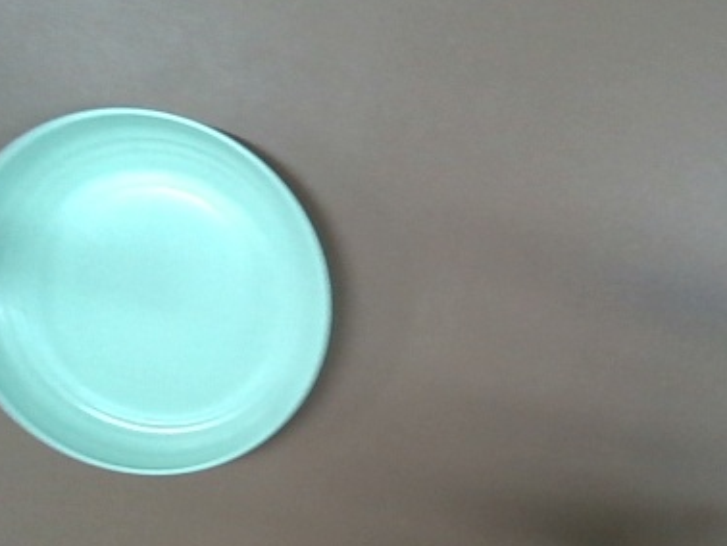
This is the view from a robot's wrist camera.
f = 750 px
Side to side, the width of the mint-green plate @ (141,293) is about 20.2 centimeters.
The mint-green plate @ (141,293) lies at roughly 41.6 centimeters from the camera.
